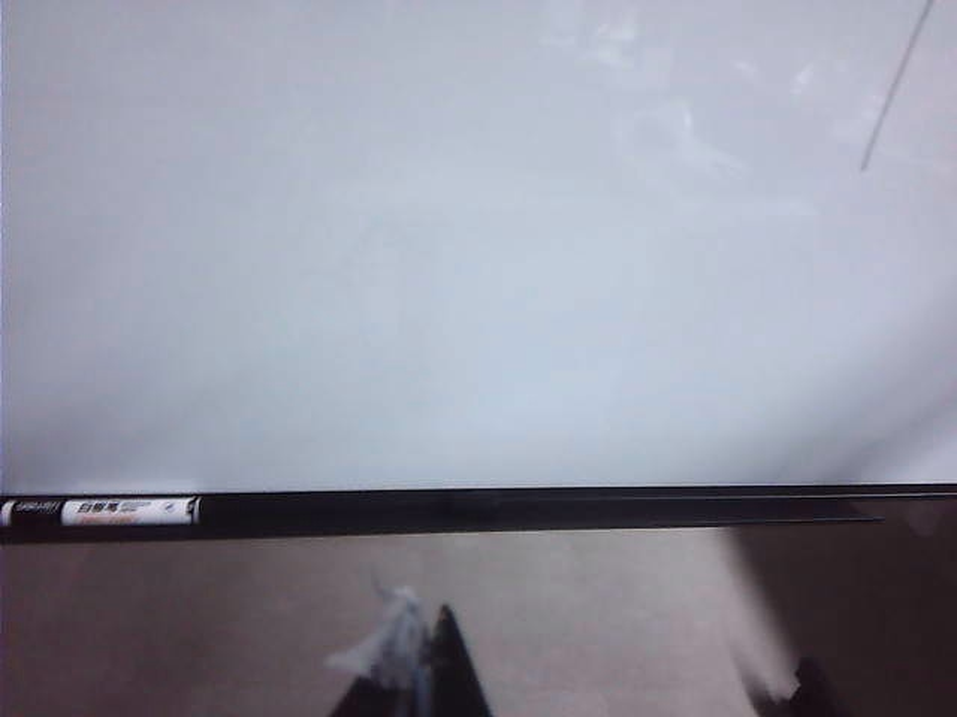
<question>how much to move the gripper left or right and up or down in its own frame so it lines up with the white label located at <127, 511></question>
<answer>21.0cm to the left and 19.7cm down.</answer>
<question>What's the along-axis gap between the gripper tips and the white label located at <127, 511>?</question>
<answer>About 24.5cm.</answer>
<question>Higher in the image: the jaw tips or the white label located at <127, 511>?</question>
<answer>The white label located at <127, 511>.</answer>
